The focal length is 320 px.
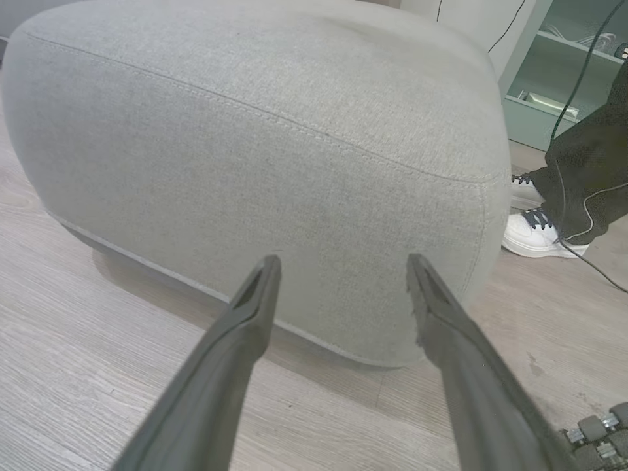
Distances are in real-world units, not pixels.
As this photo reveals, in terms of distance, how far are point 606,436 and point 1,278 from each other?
0.77 metres

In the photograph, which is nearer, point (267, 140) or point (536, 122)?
point (267, 140)

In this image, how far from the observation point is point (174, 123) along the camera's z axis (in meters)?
0.28

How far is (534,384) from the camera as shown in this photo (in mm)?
475

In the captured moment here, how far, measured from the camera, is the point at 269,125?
25.5 centimetres

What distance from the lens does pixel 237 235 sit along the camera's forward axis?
0.31m

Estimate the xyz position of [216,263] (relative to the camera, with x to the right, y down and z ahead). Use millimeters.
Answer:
(-99, 28, 342)

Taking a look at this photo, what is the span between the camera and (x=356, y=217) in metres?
0.25

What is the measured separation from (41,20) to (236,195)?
0.911ft

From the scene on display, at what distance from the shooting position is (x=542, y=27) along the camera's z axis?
1.15m

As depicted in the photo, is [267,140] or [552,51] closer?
[267,140]

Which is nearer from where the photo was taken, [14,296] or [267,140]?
[267,140]

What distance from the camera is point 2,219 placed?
0.57 m

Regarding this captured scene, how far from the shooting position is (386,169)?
0.24 metres

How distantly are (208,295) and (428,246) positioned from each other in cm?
26.3

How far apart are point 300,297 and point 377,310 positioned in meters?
0.08

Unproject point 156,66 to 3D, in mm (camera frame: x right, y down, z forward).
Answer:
(-134, -144, 280)

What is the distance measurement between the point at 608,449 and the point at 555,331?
37.0 centimetres

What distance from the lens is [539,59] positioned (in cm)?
122.5

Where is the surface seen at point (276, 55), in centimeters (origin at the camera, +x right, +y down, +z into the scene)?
(-3.5, -16.4, 29.1)

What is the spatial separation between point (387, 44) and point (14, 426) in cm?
59.1

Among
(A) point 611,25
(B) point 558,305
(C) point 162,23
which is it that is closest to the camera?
(C) point 162,23

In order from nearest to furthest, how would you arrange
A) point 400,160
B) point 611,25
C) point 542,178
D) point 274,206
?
1. point 400,160
2. point 274,206
3. point 542,178
4. point 611,25
